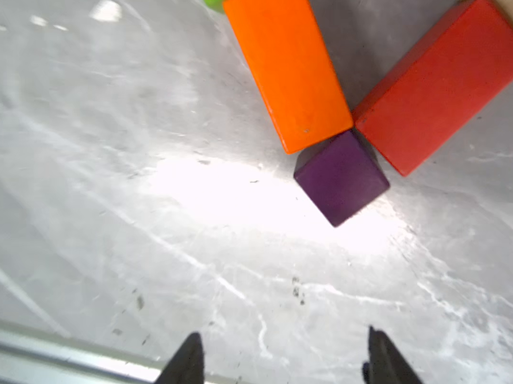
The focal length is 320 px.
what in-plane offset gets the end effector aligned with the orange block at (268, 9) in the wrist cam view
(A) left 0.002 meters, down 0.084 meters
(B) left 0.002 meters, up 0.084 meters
B
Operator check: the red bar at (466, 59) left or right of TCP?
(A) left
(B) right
B
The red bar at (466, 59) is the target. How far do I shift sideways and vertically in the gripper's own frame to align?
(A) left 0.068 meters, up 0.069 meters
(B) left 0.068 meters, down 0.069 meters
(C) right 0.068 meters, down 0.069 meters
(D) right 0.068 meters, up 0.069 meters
D
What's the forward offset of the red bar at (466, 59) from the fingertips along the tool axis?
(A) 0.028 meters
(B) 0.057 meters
B
